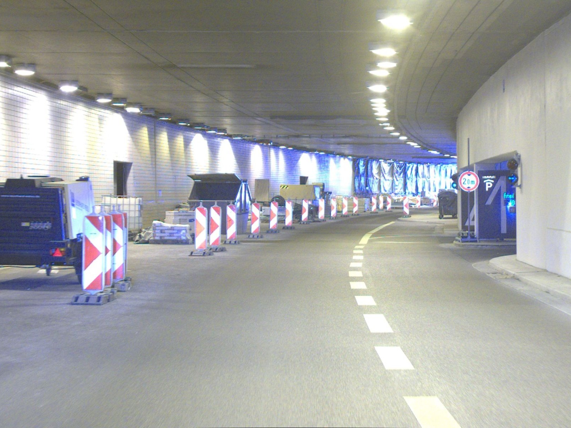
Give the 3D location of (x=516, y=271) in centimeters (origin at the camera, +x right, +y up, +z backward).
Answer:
(436, -109, -2305)

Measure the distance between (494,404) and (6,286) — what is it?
12.2 meters

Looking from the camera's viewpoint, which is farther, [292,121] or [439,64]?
[292,121]

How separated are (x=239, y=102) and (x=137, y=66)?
11915mm

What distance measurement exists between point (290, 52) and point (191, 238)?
1175 cm

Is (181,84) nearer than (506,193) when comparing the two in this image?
Yes

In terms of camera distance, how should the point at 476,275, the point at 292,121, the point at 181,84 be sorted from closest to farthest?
the point at 476,275, the point at 181,84, the point at 292,121

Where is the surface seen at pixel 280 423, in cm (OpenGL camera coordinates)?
(-3, -138, -808)

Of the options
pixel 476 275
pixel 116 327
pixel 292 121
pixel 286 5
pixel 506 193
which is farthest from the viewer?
pixel 292 121

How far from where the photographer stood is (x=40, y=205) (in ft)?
63.2

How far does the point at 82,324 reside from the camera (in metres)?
14.2

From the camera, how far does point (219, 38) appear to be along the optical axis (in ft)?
76.3

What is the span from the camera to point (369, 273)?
23.3 meters

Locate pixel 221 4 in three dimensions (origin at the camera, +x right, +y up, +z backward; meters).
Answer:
(-1.00, 3.22, -18.92)

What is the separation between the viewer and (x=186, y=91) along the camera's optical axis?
117 feet

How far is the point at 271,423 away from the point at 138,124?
3557cm

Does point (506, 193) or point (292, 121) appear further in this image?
point (292, 121)

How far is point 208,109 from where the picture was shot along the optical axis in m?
44.0

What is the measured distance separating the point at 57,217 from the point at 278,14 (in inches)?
191

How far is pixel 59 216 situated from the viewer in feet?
55.5

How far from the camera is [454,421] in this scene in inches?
323

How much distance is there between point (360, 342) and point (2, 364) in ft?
12.0

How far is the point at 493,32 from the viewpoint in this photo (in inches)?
866
